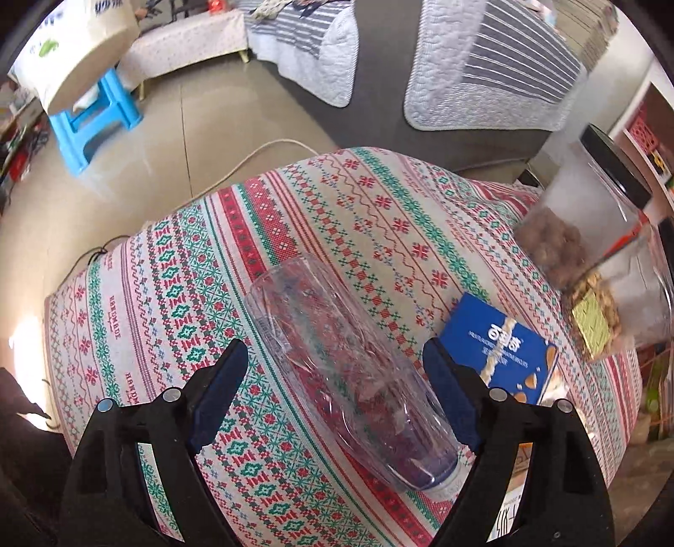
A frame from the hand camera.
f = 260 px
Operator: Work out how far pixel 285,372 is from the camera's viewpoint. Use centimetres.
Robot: About 16.2 centimetres.
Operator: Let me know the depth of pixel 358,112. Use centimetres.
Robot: About 43.9 centimetres.
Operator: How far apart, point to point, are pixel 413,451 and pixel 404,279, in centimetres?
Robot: About 13.1 centimetres.
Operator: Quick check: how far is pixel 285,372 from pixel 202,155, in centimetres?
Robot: About 67.7 centimetres.
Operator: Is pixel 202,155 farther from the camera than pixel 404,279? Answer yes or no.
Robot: Yes.
